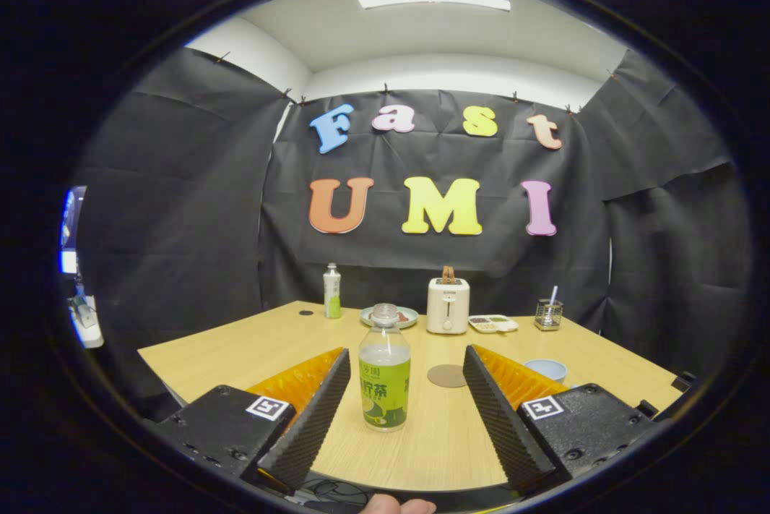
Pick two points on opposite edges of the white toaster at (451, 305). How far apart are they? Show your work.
Physical size ≈ 12.1 cm
Opposite edges: (427, 305), (468, 306)
Size in pixels = √((468 − 427)² + (306 − 305)²) = 41 px
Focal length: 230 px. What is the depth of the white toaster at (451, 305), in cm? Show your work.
Distance = focal length × physical size / size in pixels = 230 × 12.1 / 41 = 67.9 cm
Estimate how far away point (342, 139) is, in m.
0.982
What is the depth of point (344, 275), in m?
0.971
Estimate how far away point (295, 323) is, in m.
0.649
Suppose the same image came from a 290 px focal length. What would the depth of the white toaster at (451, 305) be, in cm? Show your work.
Distance = focal length × physical size / size in pixels = 290 × 12.1 / 41 = 85.6 cm
